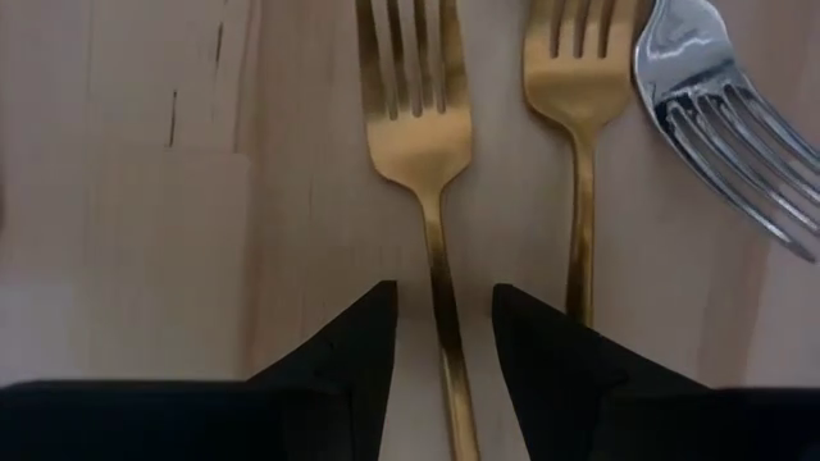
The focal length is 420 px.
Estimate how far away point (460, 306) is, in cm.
10.5
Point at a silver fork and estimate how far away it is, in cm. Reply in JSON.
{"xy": [718, 115], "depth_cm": 10.0}
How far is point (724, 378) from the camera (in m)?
0.11
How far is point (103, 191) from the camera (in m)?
0.10
